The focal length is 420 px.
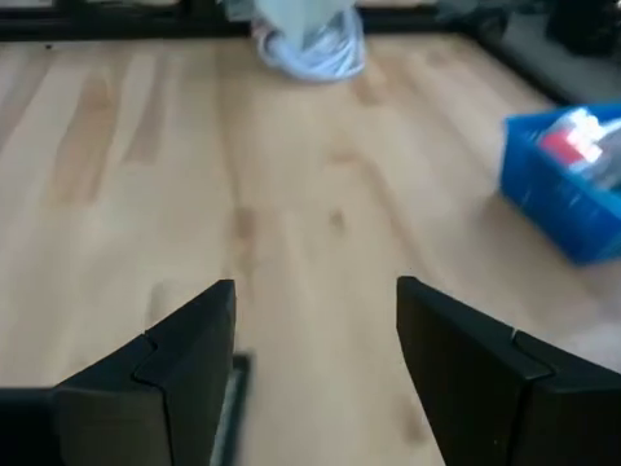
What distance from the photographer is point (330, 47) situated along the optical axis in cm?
46.4

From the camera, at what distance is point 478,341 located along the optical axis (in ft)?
0.23

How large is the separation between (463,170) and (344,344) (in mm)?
206

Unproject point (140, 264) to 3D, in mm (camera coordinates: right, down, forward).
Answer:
(-107, 20, 260)

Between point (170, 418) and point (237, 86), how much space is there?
43.2 centimetres

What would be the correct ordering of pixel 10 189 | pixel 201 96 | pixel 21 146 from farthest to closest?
pixel 201 96
pixel 21 146
pixel 10 189

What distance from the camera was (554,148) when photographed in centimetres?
28.4

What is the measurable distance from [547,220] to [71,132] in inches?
15.34

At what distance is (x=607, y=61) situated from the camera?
117.70 inches

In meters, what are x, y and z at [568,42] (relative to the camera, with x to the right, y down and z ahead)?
(1.828, -1.354, 3.081)

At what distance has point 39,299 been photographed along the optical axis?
235 mm

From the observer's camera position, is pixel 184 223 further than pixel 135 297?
Yes

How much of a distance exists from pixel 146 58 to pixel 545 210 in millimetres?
444

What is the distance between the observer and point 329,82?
46.9 centimetres

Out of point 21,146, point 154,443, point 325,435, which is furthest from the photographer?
point 21,146

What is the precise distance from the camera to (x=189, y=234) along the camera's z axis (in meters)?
0.28

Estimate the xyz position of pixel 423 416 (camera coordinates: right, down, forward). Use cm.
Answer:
(5.4, 8.8, 20.5)

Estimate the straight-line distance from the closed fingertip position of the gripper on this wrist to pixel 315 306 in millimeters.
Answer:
140

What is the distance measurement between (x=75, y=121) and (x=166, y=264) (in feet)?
0.69

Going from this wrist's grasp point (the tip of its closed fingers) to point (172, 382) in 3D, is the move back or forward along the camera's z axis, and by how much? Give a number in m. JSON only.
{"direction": "back", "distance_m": 0.048}

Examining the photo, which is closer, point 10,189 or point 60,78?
point 10,189

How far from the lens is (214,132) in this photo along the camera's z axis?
0.38 meters

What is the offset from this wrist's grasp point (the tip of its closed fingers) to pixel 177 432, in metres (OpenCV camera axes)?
(-0.025, 0.013, -0.045)

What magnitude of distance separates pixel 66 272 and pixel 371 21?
520 mm

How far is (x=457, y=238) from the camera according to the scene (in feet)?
0.98

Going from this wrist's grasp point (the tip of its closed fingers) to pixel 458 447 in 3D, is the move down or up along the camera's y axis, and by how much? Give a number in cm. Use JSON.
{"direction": "down", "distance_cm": 2.1}

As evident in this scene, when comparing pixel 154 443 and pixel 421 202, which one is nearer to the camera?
pixel 154 443
